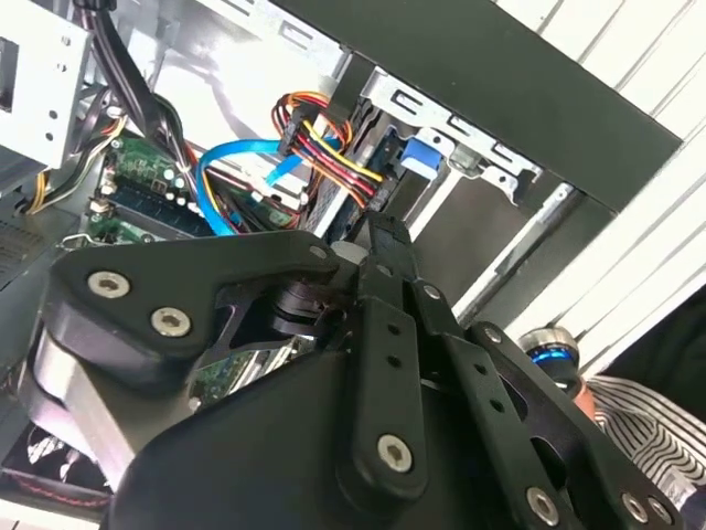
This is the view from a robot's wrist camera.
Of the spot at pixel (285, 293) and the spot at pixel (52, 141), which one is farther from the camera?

spot at pixel (52, 141)

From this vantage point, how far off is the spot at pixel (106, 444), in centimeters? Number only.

6.5

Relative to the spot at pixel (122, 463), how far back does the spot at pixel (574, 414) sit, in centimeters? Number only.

3.4

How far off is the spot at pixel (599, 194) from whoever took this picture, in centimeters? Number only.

18.1

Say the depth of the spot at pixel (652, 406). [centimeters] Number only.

70.6

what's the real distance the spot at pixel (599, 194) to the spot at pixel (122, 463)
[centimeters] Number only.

19.0

